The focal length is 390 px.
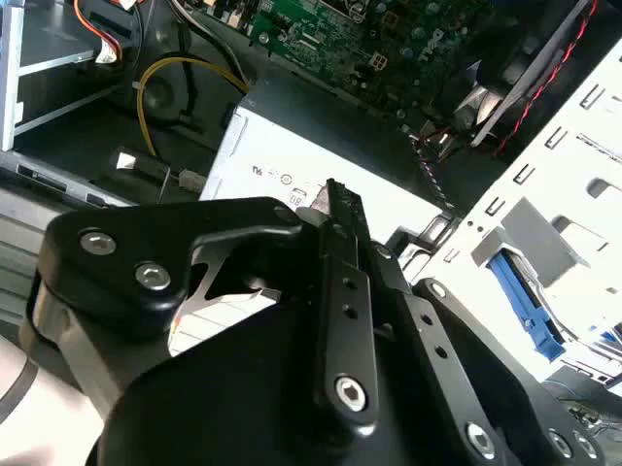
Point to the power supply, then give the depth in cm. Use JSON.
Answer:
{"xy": [320, 165], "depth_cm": 21.4}

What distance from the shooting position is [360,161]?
0.22 metres

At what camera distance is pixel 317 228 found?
0.12 m

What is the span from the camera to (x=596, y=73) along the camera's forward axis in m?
0.17

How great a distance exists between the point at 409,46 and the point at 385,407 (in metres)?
0.30

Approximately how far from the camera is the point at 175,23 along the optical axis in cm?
31.1

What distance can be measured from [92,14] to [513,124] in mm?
289

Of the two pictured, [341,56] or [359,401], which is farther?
[341,56]

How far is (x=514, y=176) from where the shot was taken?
19.8 cm

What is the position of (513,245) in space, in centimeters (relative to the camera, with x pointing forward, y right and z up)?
(37.9, 20.2, -1.4)

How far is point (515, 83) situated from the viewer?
0.614 feet

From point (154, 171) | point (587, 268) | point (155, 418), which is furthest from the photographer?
point (587, 268)

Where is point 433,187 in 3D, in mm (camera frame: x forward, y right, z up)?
(254, 82, 28)

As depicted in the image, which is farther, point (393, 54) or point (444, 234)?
point (393, 54)

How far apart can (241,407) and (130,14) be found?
1.091 feet

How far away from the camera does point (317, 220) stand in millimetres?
130

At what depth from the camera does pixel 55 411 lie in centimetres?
40.1

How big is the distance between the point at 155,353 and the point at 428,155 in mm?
278
